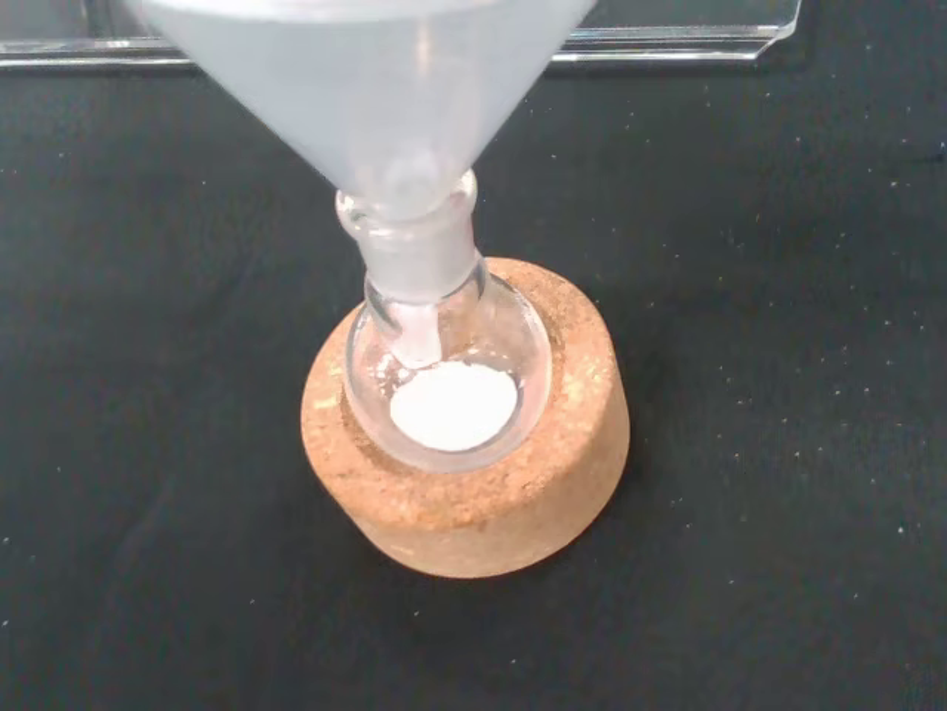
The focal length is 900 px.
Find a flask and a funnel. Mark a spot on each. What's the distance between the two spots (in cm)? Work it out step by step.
Flask: at (441, 371), depth ≈ 20.5 cm
Funnel: at (370, 88), depth ≈ 11.3 cm
Difference across the image ≈ 3.7 cm
Depth difference = 20.5 − 11.3 = 9.2 cm
Total distance = √(difference across the image² + depth difference²) = √(3.7² + 9.2²) = 9.9 cm
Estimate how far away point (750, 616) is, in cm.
19.9
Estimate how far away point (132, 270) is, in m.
0.320
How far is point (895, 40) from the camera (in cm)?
29.3
